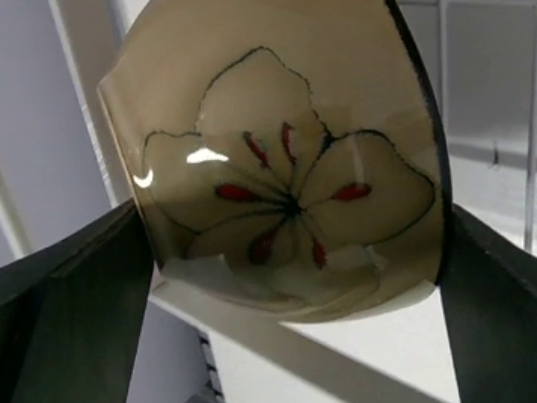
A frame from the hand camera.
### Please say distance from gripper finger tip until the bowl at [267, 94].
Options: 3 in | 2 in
2 in

